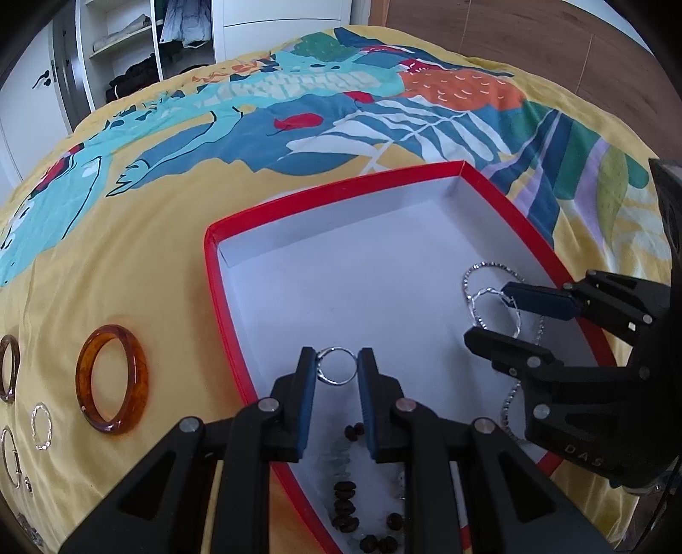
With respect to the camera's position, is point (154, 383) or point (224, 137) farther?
point (224, 137)

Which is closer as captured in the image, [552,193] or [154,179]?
[154,179]

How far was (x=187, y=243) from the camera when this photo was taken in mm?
163

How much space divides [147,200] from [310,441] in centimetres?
24.1

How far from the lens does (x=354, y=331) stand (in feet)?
0.461

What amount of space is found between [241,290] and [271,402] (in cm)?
8.5

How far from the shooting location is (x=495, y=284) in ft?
0.536

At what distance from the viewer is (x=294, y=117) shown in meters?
0.284

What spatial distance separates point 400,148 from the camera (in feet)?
0.771

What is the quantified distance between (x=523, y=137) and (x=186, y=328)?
46.7 centimetres

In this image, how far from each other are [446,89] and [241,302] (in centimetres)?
49.3

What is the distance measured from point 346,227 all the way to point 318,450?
138 mm

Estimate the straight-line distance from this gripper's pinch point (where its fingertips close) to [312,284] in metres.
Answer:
0.045

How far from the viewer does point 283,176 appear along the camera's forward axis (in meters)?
0.199

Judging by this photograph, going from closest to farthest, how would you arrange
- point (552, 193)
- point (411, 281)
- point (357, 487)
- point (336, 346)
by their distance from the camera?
1. point (357, 487)
2. point (336, 346)
3. point (411, 281)
4. point (552, 193)

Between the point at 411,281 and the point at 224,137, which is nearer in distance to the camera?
the point at 411,281

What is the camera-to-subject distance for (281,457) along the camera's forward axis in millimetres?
64

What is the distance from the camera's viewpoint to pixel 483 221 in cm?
18.1

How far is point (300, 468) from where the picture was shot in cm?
10.1

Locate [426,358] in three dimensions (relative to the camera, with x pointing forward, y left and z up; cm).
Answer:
(13.5, -4.9, -3.9)

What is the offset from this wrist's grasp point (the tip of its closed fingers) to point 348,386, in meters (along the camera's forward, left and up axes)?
(-0.006, -0.005, -0.015)

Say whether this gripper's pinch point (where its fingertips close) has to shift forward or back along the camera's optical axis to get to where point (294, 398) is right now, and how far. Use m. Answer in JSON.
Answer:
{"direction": "back", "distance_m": 0.049}

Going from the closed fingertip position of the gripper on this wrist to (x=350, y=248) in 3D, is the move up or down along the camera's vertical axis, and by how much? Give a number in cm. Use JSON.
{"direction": "up", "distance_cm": 6.0}

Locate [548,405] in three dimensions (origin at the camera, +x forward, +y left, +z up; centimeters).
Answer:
(7.1, -8.4, -4.7)

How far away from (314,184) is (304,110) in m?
0.191

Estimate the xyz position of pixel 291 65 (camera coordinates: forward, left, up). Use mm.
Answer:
(518, 127, 610)

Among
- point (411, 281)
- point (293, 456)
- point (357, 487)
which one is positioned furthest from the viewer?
point (411, 281)
